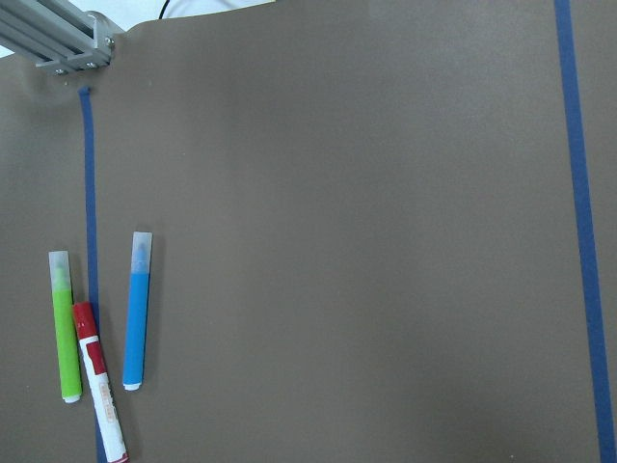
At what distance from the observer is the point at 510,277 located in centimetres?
32.0

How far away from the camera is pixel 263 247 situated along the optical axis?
0.366 m

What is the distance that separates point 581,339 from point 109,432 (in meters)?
0.375

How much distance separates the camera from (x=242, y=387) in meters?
0.362

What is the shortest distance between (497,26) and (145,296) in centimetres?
35.5

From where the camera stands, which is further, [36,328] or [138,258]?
[36,328]

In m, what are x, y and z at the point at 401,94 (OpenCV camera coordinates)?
(0.072, -0.106, 0.347)

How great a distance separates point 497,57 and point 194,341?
32.9 centimetres

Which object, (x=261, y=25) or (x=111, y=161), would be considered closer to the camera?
(x=261, y=25)

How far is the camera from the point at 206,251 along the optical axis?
0.378m

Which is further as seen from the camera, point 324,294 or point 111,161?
point 111,161

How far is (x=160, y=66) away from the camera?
39.6 cm

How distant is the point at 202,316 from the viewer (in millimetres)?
375

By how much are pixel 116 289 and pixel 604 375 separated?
0.388m

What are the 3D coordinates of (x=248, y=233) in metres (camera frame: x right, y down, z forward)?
(-0.050, 0.003, 0.370)

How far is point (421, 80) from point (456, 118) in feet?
0.132

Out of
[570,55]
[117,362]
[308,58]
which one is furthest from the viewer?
[117,362]

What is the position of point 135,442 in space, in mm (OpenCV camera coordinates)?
(-149, 183, 382)

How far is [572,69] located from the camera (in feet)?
1.046

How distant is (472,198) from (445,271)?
0.190 ft

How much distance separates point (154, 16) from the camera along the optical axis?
20.64 inches

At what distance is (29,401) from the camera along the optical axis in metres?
0.410

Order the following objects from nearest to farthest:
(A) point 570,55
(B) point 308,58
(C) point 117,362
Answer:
(A) point 570,55
(B) point 308,58
(C) point 117,362
